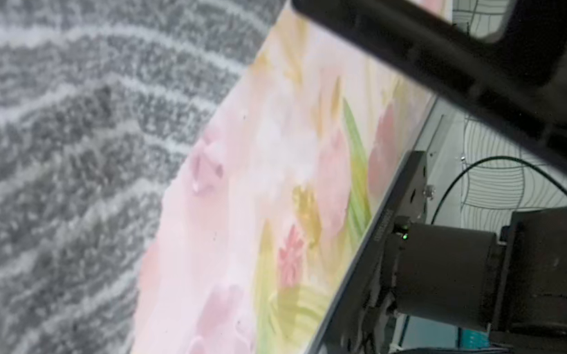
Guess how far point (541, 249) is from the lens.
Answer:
About 321mm.
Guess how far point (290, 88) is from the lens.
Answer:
About 210mm.
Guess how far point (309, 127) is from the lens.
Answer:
About 232mm.
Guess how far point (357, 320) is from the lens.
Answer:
About 308mm.
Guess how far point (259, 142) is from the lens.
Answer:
About 191mm.
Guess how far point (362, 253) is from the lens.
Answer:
About 334mm.
